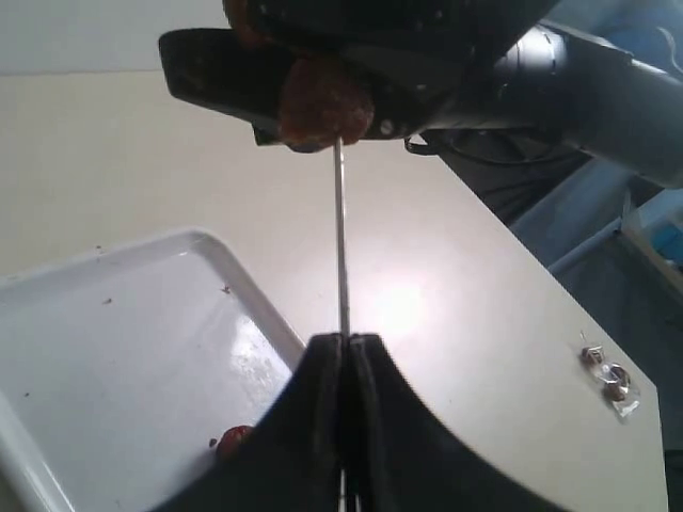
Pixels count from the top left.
Where along the depth axis is the point at (185, 416), counting from the camera in inches?
11.7
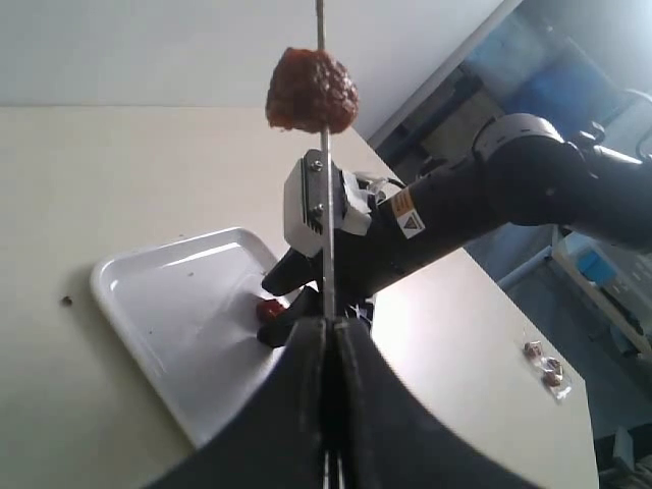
Where along the depth axis is the point at (612, 388), counting from the camera in inches?
73.7
